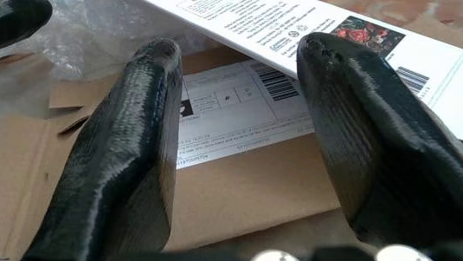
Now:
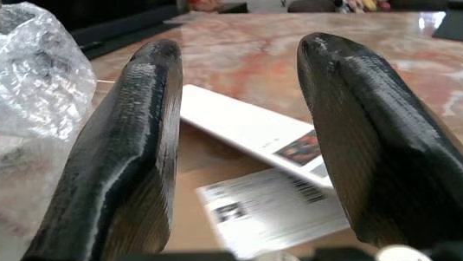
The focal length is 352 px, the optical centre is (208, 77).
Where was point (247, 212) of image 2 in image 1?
[197, 110]
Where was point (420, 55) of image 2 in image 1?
out of view
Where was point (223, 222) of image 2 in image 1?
hidden
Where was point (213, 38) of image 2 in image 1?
out of view
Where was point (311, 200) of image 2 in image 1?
[279, 97]
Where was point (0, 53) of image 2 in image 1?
out of view
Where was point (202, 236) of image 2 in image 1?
hidden
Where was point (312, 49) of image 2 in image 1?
on the gripper
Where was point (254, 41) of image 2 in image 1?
out of view
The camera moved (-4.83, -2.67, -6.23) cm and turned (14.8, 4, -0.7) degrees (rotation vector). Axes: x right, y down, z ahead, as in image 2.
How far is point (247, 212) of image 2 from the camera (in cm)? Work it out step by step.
Match in image 1: (197, 110)
Lens distortion: small
Corrected for the turn = (197, 110) rotated by (-14.8, -4, 0.7) degrees = (170, 206)
Disparity in x = 170 - 247 = -77 px
Pixels from centre = 170 - 208 = -38 px
Depth = (focal length * move right - pixels from centre * move ahead) / disparity = (352 * (-4.83) - (-38) * (-6.23)) / (-77) = (-1700.16 - 236.74) / (-77) = -1936.9 / (-77) = 25.2 cm
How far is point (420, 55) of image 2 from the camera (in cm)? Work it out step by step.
Match in image 1: out of view, so can't triangulate
Estimated depth ~ 54.6 cm
